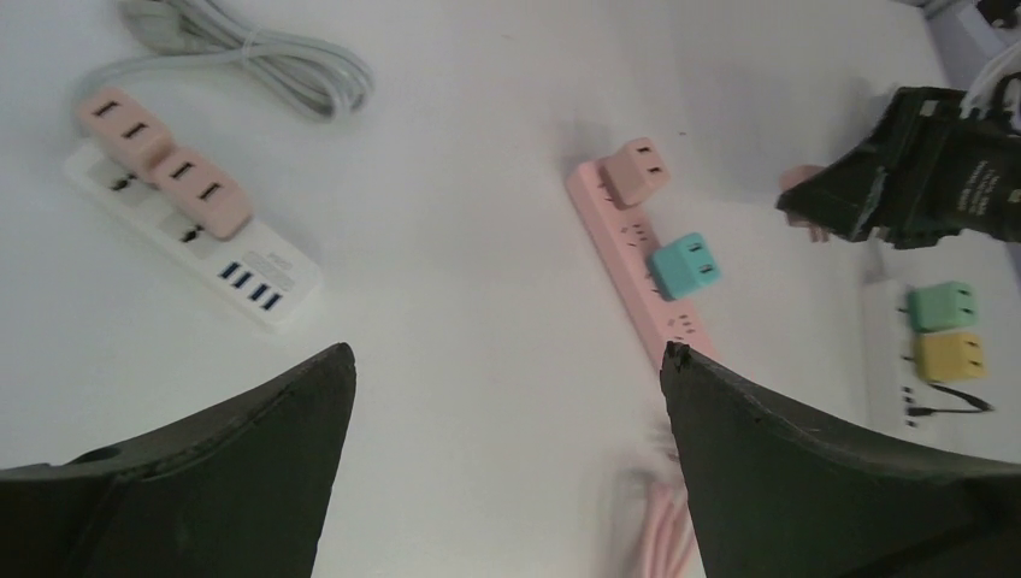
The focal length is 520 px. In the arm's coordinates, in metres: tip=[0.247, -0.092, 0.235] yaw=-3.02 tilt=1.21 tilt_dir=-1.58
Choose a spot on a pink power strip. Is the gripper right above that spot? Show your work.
Pink power strip: at (665, 319)
Going straight down, the gripper lands at: (404, 413)
Error right in the image ≈ 0.199 m
Error up in the image ≈ 0.075 m
Image right, in the arm's axes = (cos(yaw), sin(yaw)) = (cos(-3.02), sin(-3.02)) = (-0.993, -0.121)
Image up, in the arm's axes = (-sin(yaw), cos(yaw)) = (0.121, -0.993)
Move = error right × image right + error up × image up = 0.199 × (-0.993, -0.121) + 0.075 × (0.121, -0.993) = (-0.189, -0.099) m
Goal = tip + move = (0.247, -0.092) + (-0.189, -0.099) = (0.058, -0.191) m
Distance to move = √((-0.189)² + (-0.099)²) = 0.213 m
Lined up (within 0.02 m)? 0.213 ≥ 0.02, so no
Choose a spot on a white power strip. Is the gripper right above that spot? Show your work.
White power strip: at (260, 273)
Going straight down, the gripper lands at: (404, 413)
Error right in the image ≈ -0.097 m
Error up in the image ≈ 0.079 m
Image right, in the arm's axes = (cos(yaw), sin(yaw)) = (cos(-3.02), sin(-3.02)) = (-0.993, -0.121)
Image up, in the arm's axes = (-sin(yaw), cos(yaw)) = (0.121, -0.993)
Move = error right × image right + error up × image up = -0.097 × (-0.993, -0.121) + 0.079 × (0.121, -0.993) = (0.106, -0.067) m
Goal = tip + move = (0.247, -0.092) + (0.106, -0.067) = (0.353, -0.159) m
Distance to move = √(0.106² + (-0.067)²) = 0.125 m
Lined up (within 0.02 m)? 0.125 ≥ 0.02, so no
